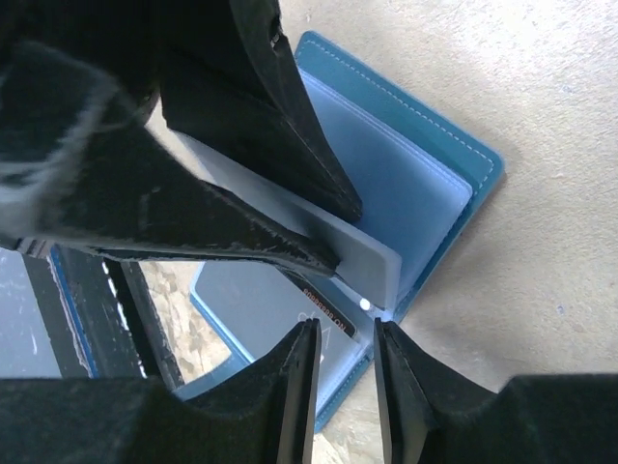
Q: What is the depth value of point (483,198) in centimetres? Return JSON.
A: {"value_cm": 14.1}
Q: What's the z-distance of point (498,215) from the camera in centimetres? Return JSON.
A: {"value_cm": 14.2}
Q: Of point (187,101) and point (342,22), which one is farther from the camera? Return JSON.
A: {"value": "point (342,22)"}
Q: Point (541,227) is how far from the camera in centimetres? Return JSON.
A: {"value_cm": 13.4}
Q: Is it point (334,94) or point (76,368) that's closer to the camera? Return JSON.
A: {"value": "point (334,94)"}
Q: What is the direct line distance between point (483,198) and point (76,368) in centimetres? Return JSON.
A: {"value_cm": 33.9}
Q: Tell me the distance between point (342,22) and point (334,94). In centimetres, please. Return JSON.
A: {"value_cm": 3.1}
